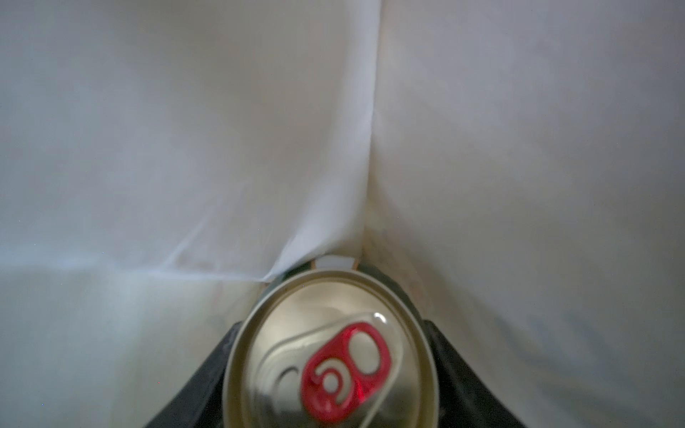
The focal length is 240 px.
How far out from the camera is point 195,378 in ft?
0.227

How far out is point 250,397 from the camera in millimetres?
62

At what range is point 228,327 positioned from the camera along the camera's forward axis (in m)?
0.136

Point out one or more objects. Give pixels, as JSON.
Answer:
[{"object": "can", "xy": [330, 356]}]

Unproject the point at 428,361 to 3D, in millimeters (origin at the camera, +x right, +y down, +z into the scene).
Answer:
(25, 41, 64)

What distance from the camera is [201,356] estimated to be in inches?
5.52

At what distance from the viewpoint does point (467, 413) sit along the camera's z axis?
7.3 cm

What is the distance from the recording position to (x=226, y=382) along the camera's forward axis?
64 mm

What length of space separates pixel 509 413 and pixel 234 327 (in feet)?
0.275

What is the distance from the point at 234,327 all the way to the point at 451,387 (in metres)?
0.074

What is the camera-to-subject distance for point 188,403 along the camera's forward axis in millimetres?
63

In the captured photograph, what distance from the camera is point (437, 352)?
0.262 ft

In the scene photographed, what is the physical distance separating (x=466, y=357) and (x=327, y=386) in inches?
4.75

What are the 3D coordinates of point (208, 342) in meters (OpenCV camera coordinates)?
(-0.075, 0.078, 0.140)
